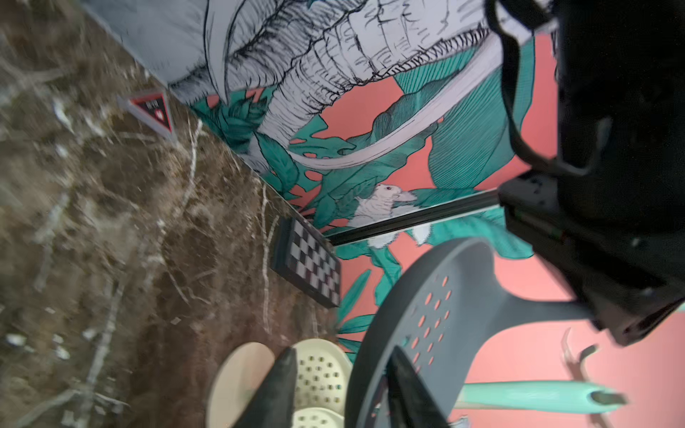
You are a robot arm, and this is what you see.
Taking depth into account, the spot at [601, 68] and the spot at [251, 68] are 0.420m apart.
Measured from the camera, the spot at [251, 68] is 0.382m away.
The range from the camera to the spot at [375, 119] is 0.462m.
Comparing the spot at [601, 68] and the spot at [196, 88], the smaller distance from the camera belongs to the spot at [601, 68].
